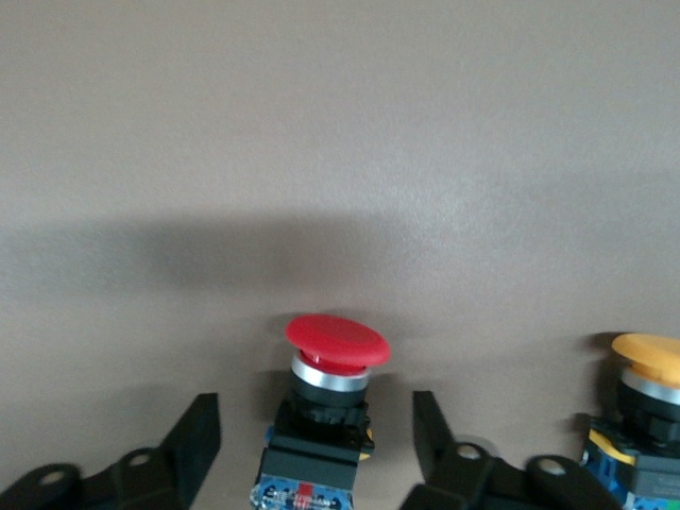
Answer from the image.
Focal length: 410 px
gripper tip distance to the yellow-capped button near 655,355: 13 cm
